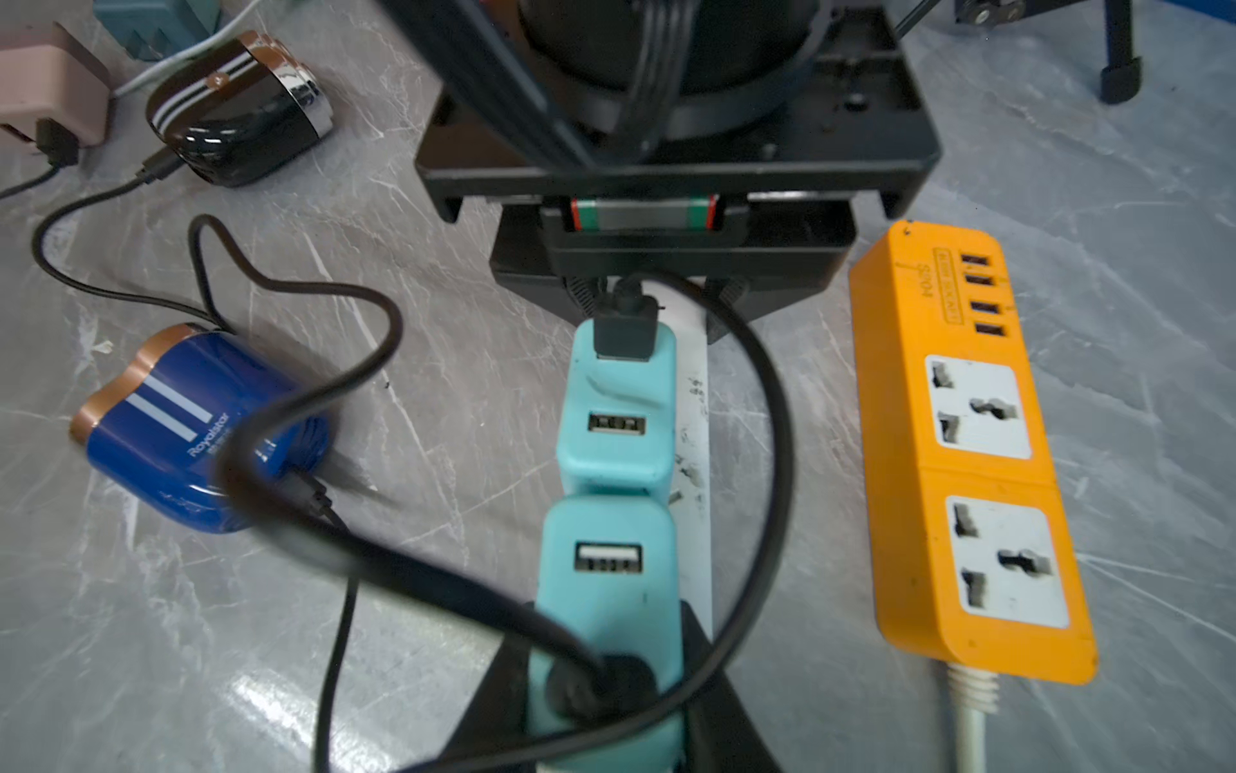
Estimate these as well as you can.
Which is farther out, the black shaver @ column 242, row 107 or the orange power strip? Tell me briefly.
The black shaver, I'd say.
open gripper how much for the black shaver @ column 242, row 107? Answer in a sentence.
It's about 2.7 inches across.
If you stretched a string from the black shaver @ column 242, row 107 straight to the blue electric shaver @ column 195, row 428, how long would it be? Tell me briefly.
Best guess: 5.7 inches.
